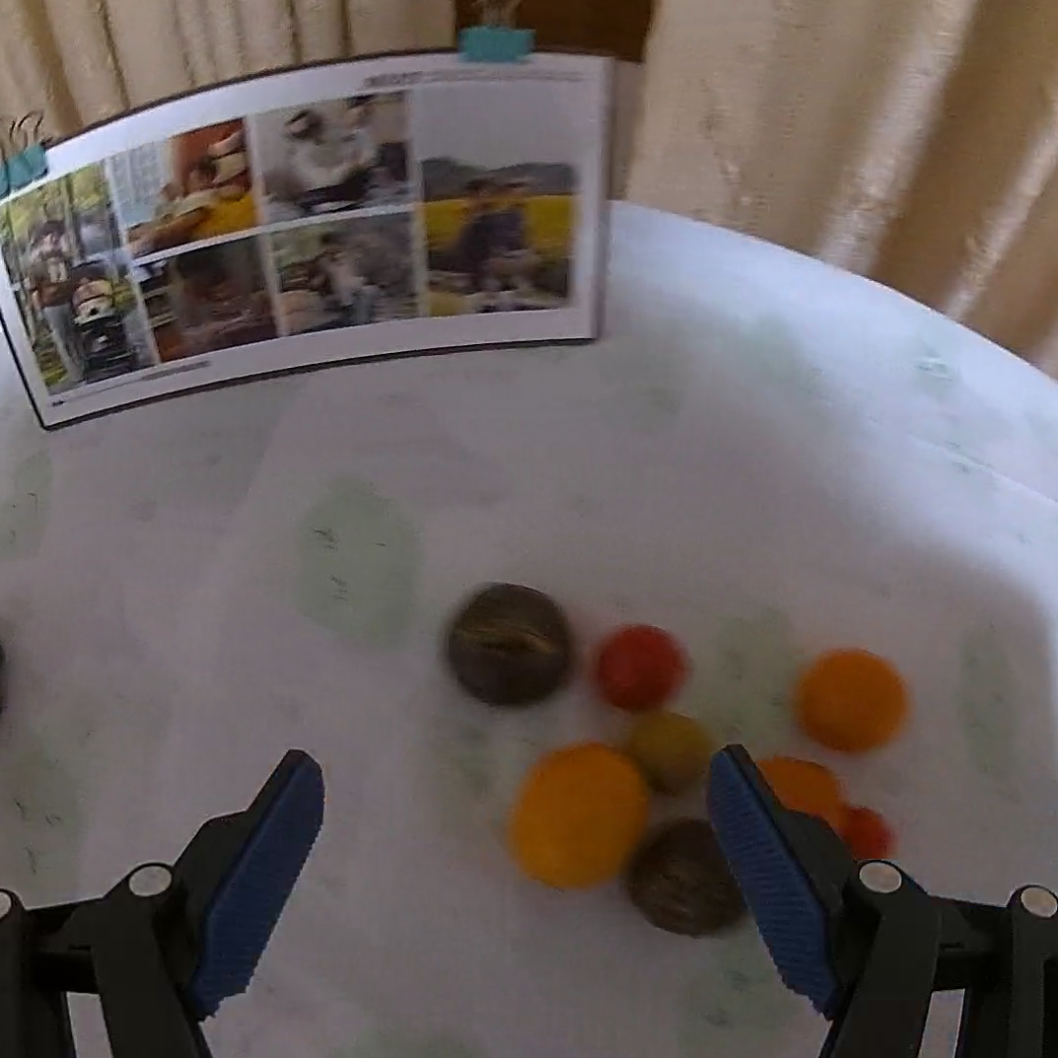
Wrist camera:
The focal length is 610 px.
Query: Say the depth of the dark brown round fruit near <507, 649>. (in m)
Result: 0.185 metres.
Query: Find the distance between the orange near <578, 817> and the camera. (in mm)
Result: 158 millimetres from the camera.
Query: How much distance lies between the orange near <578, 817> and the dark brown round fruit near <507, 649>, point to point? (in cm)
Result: The distance is about 5.6 centimetres.
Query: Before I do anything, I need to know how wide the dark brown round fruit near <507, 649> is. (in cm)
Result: About 3.9 centimetres, judging by the image.
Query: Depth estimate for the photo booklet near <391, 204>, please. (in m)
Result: 0.211 metres, roughly.
